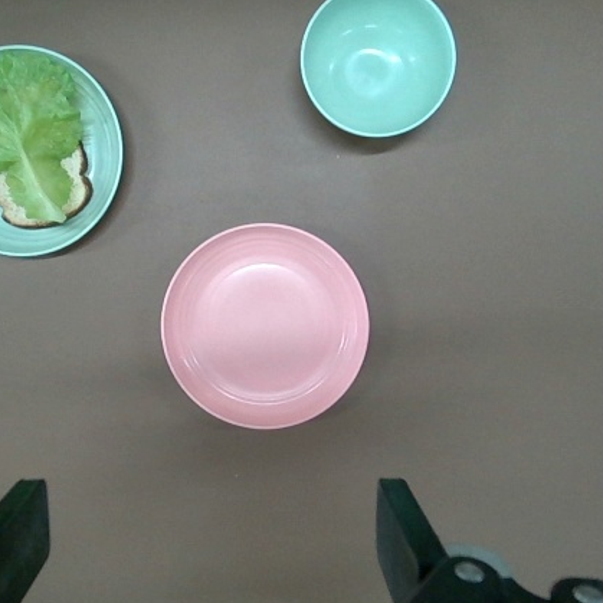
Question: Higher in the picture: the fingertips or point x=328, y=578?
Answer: The fingertips.

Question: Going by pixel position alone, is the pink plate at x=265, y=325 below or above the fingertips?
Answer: Above.

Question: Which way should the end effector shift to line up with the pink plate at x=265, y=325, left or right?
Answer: Right.

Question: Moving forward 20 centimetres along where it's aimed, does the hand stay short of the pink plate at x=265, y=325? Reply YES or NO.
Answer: YES.

